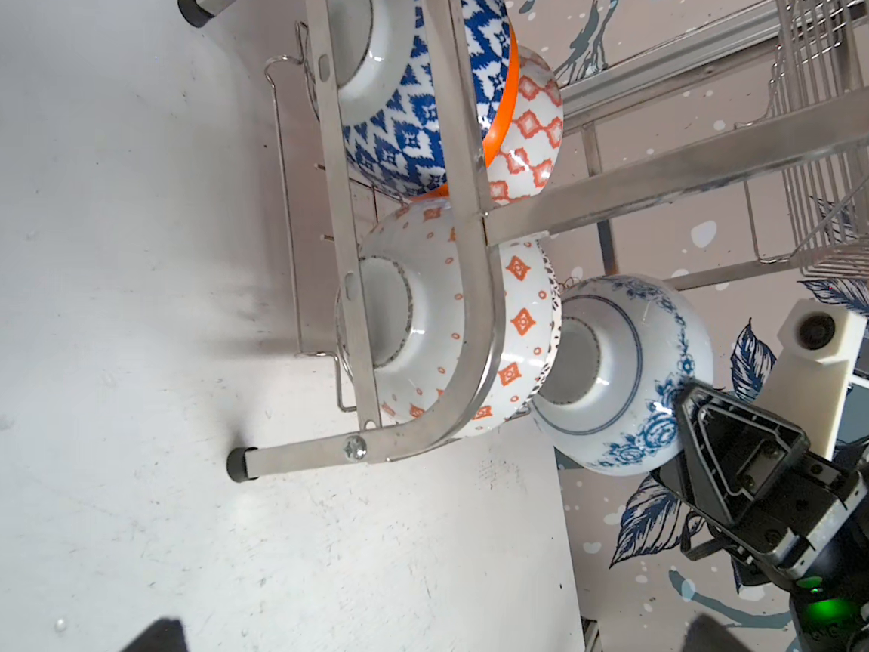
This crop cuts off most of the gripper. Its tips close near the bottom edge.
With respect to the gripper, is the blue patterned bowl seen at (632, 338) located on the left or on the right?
Right!
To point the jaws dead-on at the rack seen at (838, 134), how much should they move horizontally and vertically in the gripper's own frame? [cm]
The in-plane displacement from the gripper axis to the rack seen at (838, 134) amounts to 10.9 centimetres right and 7.5 centimetres up.
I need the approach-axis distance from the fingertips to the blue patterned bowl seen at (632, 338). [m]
The blue patterned bowl seen at (632, 338) is 0.193 metres ahead.
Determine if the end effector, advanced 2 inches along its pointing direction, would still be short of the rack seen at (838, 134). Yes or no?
Yes
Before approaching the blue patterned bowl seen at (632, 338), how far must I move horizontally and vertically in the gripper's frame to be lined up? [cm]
The alignment correction needed for the blue patterned bowl seen at (632, 338) in the gripper's own frame is 11.5 centimetres right and 3.5 centimetres down.
